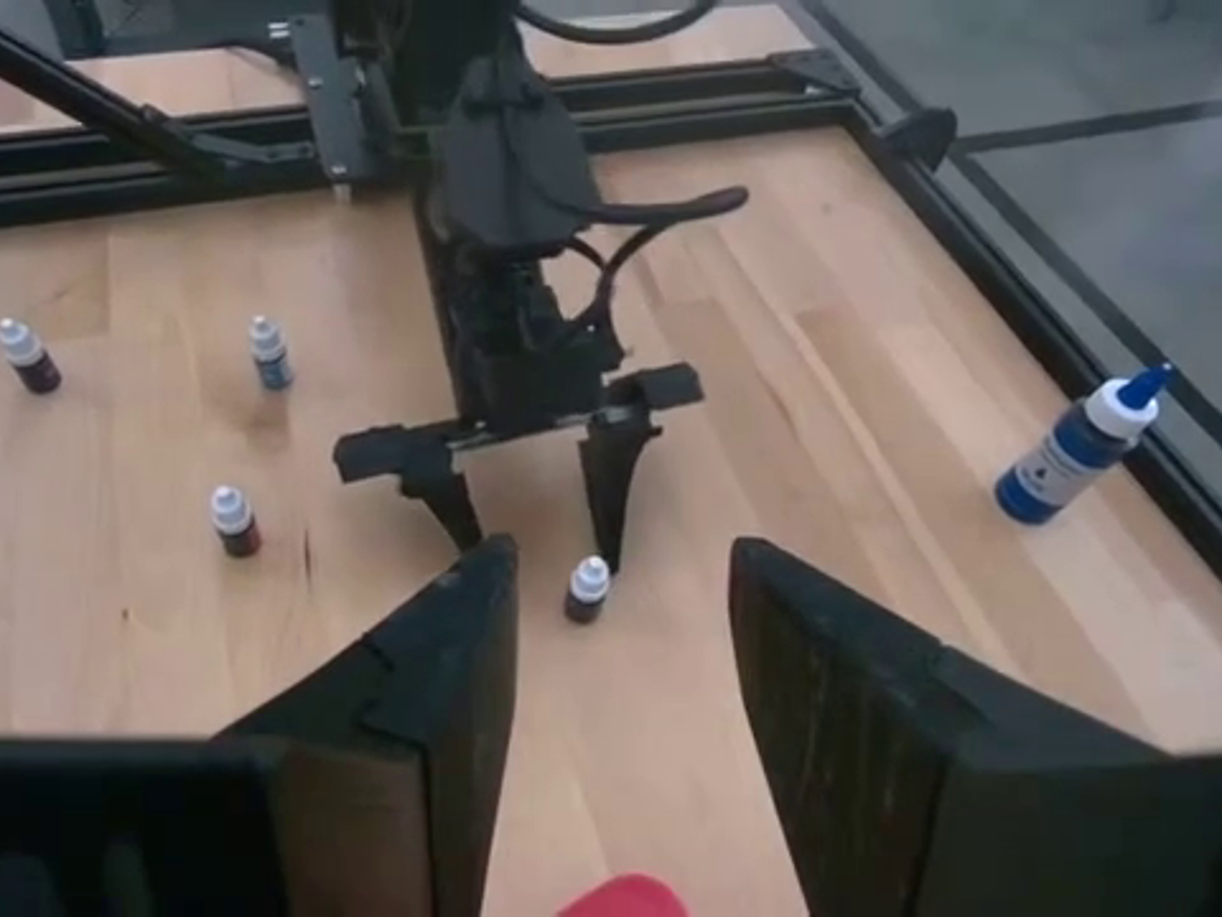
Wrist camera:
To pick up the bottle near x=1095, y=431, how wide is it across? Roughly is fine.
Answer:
Approximately 0.03 m.
